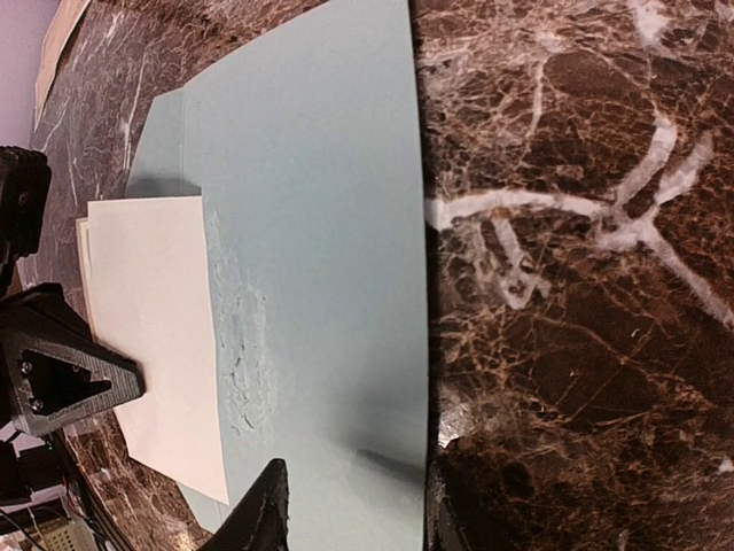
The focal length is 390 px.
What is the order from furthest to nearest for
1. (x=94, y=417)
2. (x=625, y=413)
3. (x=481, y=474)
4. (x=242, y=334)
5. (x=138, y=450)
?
1. (x=94, y=417)
2. (x=138, y=450)
3. (x=242, y=334)
4. (x=481, y=474)
5. (x=625, y=413)

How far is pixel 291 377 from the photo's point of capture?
11.6cm

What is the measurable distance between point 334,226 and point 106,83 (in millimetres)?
239

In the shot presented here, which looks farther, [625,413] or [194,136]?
[194,136]

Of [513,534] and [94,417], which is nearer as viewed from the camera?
[513,534]

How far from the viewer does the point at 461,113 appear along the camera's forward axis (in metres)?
0.085

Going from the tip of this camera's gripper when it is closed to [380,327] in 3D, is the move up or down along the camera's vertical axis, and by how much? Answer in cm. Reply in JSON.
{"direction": "up", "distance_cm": 3.9}

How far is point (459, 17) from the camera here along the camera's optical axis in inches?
3.23

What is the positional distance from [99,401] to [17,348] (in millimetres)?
48

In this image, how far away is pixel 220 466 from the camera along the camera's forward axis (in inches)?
5.76

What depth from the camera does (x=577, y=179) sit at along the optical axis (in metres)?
0.072

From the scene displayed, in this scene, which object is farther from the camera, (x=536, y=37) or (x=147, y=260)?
(x=147, y=260)

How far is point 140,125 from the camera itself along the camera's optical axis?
0.179 meters

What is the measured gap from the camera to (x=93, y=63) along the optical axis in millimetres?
241

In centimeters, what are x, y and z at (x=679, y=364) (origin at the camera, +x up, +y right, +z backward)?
(-1.8, 6.7, -6.1)

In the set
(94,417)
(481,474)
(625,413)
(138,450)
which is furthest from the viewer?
(94,417)

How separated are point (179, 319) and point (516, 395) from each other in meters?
0.125

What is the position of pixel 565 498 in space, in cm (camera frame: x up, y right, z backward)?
(-5.3, 5.1, -7.5)

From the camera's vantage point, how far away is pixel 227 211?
5.13 inches

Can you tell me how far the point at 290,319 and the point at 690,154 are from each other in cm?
11.1

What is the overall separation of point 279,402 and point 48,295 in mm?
153

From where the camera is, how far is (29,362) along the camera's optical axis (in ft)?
0.461

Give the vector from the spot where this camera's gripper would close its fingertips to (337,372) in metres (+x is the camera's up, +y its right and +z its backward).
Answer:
(0.025, -0.006, -0.013)

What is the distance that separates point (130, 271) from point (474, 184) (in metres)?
0.137

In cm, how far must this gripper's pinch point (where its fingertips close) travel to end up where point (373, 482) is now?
1.1

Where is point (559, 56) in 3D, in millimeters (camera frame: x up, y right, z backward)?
(49, 45, -70)

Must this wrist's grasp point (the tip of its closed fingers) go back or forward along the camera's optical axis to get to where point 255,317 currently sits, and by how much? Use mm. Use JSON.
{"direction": "forward", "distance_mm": 30}
